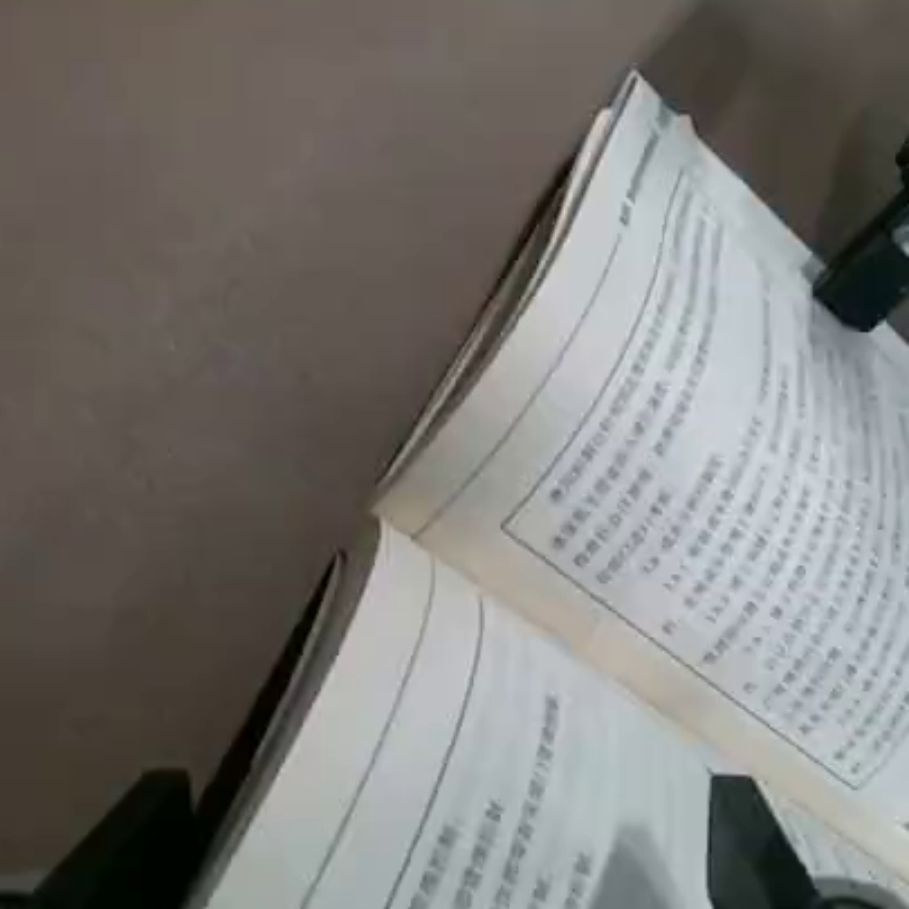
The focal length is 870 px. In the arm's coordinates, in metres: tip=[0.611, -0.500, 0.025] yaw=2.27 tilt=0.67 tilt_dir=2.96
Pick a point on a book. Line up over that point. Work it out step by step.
Book: at (793, 519)
Where the gripper would land: (458, 788)
Gap right in the picture ≈ 0.085 m
Gap up in the picture ≈ 0.061 m
Picture right, in the arm's axes = (cos(yaw), sin(yaw)) = (cos(2.27), sin(2.27)) = (-0.644, 0.765)
Picture up, in the arm's axes = (-sin(yaw), cos(yaw)) = (-0.765, -0.644)
Move = gap right × picture right + gap up × picture up = 0.085 × (-0.644, 0.765) + 0.061 × (-0.765, -0.644) = (-0.101, 0.026) m
Goal = tip + move = (0.611, -0.500) + (-0.101, 0.026) = (0.510, -0.474) m
Distance to move = √((-0.101)² + 0.026²) = 0.104 m
Already lined up (within 0.02 m)? 0.104 ≥ 0.02, so no
